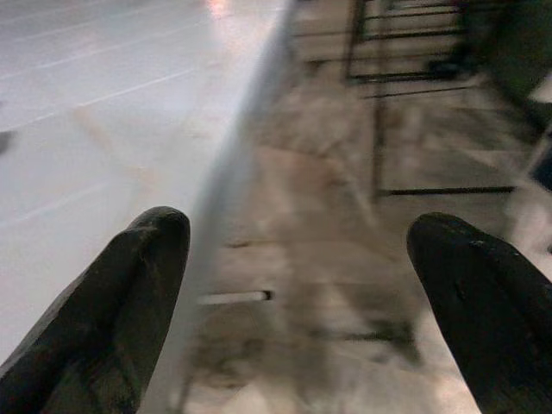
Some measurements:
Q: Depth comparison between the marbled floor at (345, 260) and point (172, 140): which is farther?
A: the marbled floor at (345, 260)
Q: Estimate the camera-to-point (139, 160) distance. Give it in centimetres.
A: 21.7 cm
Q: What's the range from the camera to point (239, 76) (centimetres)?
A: 29.0 cm
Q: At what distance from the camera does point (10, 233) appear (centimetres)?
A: 18.1 cm
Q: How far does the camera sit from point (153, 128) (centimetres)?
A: 24.3 cm
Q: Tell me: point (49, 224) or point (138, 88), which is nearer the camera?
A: point (49, 224)
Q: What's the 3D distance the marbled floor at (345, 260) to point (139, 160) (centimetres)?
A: 84.9 cm
